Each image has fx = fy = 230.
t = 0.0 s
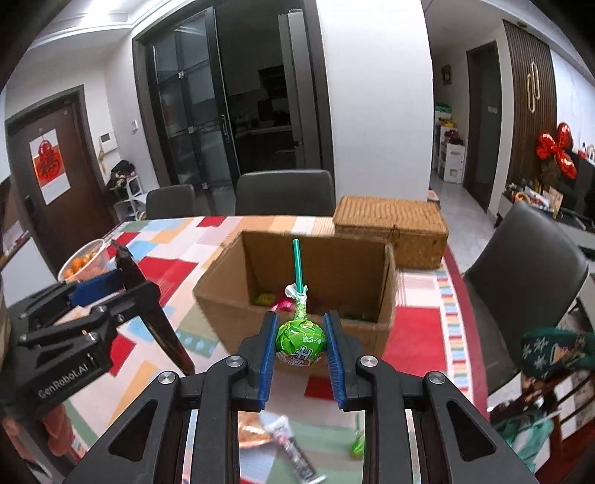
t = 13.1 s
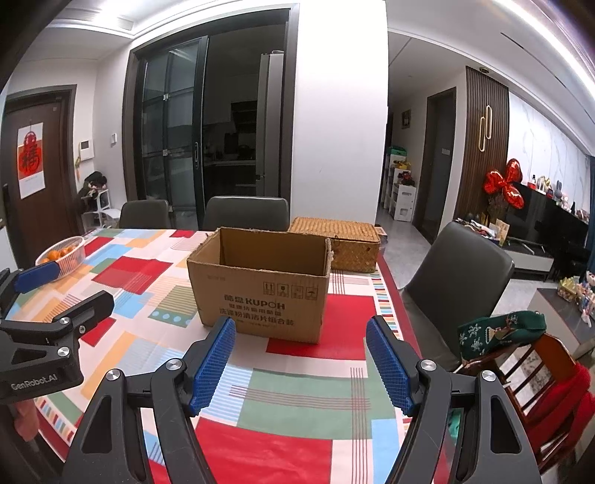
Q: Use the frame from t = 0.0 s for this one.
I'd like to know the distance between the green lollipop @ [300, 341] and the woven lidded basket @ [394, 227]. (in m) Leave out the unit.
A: 0.392
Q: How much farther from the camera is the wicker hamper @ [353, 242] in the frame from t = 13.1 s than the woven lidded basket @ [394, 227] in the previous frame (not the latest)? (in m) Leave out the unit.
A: 0.162
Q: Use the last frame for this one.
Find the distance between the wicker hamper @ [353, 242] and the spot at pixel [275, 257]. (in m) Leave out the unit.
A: 0.223
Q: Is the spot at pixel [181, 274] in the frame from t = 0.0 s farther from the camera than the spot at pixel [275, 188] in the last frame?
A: No
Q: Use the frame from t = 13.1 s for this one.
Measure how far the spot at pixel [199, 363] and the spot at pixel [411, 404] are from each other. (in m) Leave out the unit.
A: 0.082
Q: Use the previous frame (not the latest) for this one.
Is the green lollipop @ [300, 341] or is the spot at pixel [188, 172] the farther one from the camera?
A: spot at pixel [188, 172]
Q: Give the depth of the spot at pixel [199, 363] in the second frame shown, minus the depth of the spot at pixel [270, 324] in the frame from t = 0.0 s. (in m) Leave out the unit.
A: -0.028
